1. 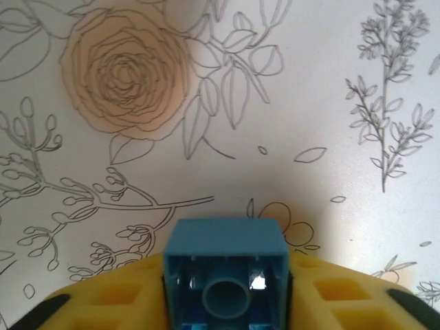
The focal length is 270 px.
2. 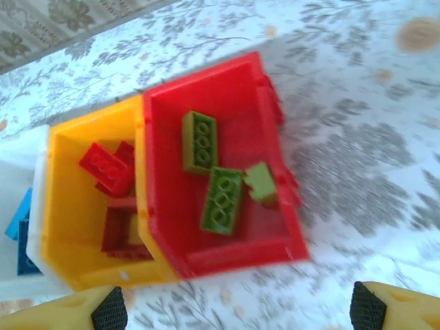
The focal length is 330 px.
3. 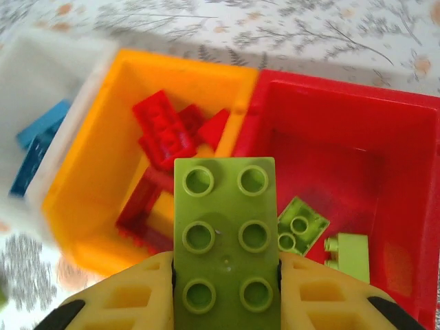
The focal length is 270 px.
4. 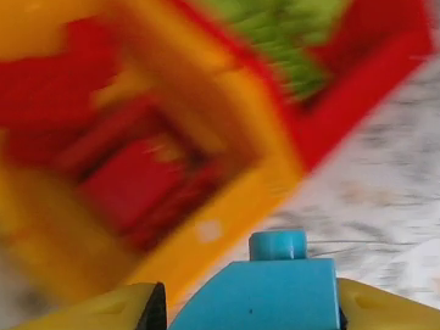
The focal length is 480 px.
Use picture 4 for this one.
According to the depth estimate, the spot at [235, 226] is 9.2 in from the camera.
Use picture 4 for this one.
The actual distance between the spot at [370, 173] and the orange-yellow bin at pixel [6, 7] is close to 8.7 in.
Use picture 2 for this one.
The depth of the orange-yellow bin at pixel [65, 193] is 13.5 in.
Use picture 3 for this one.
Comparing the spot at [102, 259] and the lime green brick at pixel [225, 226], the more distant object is the spot at [102, 259].
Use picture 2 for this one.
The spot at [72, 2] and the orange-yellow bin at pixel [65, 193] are 12.6 in apart.
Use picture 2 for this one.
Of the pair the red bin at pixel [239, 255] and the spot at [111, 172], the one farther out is the spot at [111, 172].
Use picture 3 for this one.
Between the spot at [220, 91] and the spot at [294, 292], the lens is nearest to the spot at [294, 292].
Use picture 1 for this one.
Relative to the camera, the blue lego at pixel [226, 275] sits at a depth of 2.8 in.
